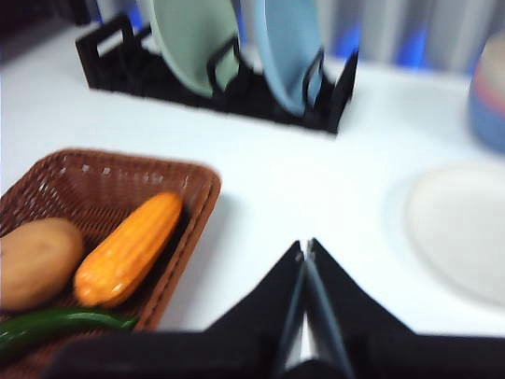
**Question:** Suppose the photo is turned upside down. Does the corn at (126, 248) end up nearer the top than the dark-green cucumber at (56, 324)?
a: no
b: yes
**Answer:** a

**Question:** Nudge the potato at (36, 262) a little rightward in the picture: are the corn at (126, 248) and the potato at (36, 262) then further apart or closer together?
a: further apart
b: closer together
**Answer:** b

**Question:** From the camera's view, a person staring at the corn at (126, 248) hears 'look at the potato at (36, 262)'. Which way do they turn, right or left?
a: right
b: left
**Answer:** b

